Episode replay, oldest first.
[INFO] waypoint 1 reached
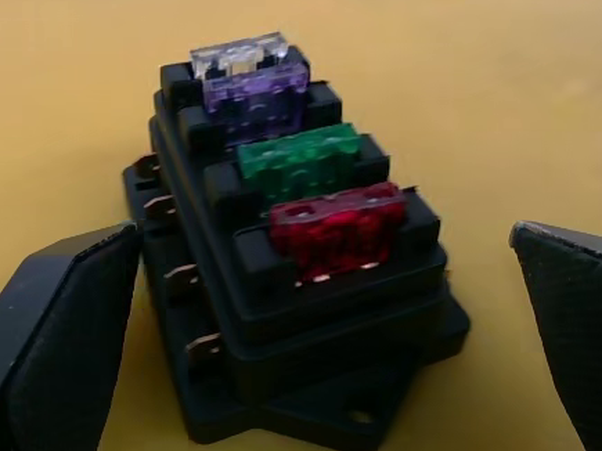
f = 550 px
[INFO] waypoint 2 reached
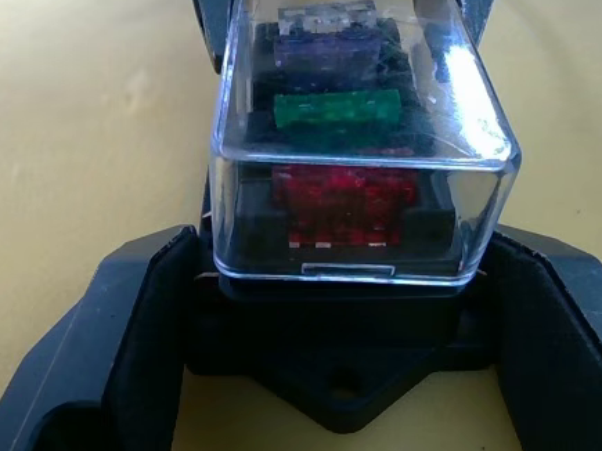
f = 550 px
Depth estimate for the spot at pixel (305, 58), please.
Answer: 100 mm.
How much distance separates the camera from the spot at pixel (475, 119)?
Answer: 82 mm.
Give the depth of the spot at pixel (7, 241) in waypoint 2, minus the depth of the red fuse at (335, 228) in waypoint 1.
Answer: 32 mm.
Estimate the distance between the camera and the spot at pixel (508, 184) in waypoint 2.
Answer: 79 mm.
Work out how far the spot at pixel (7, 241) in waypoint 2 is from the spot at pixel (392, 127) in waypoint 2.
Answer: 86 mm.
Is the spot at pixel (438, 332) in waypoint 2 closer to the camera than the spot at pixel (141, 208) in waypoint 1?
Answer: Yes.
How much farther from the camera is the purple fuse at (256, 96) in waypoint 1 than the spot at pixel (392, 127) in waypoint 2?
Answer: 21 mm.
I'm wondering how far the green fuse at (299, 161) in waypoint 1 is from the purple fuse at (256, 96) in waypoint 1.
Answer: 21 mm.
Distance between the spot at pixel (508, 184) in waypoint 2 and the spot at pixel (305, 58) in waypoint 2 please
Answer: 43 mm.
